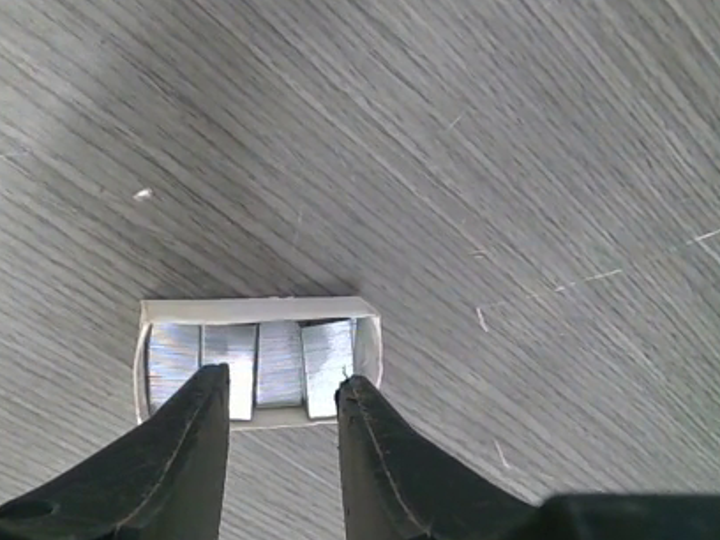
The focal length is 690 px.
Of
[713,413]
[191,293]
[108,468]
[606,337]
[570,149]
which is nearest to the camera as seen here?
[108,468]

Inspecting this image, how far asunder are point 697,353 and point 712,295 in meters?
0.02

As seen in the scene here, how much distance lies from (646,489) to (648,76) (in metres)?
0.14

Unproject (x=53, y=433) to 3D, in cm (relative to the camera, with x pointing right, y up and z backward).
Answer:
(-7.6, -4.0, -16.3)

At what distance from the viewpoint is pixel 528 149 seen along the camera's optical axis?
0.590 feet

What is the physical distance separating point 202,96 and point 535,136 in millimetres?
84

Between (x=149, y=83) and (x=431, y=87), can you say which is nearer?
(x=149, y=83)

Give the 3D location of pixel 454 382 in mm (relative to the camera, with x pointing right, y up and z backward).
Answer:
(26, -32, -197)

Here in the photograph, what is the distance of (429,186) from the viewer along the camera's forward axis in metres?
0.17

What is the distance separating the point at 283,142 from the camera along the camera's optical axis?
0.520 ft

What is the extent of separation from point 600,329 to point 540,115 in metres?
0.07

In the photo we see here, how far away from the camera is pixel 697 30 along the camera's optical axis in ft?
0.60

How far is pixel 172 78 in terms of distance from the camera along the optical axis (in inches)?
5.75

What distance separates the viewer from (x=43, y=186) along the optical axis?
14.4cm

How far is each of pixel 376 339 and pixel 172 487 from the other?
94 mm

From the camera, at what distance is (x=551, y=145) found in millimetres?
182

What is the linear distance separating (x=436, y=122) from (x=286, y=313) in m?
0.06

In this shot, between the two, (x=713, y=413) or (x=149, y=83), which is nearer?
(x=149, y=83)

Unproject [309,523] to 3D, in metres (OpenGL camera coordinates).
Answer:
(-0.015, -0.074, -0.197)

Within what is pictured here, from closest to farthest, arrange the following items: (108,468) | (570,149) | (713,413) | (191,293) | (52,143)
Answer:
1. (108,468)
2. (52,143)
3. (191,293)
4. (570,149)
5. (713,413)

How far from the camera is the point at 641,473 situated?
0.768 ft

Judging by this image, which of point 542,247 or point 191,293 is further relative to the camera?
point 542,247

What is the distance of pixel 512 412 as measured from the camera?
0.21 meters
